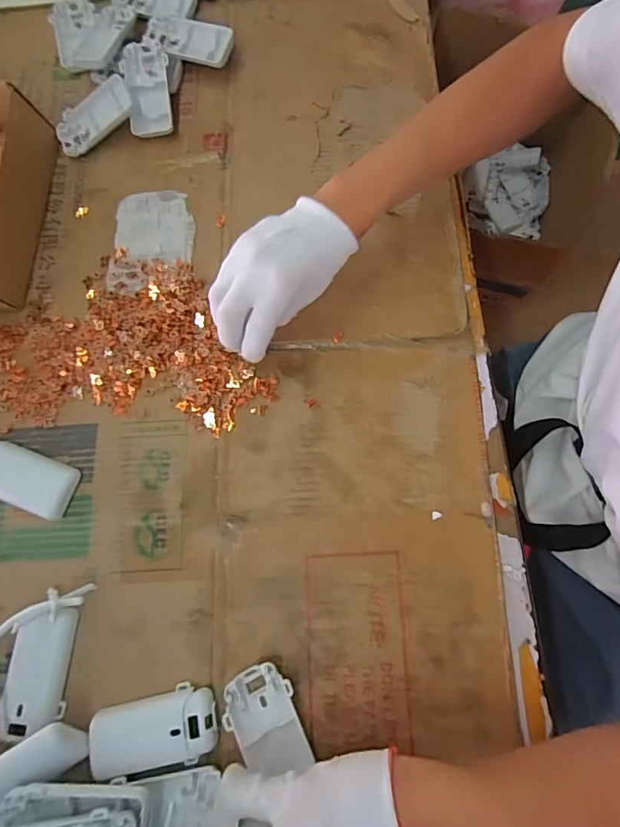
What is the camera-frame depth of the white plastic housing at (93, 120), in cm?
48.3
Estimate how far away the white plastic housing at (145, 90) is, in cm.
47.9
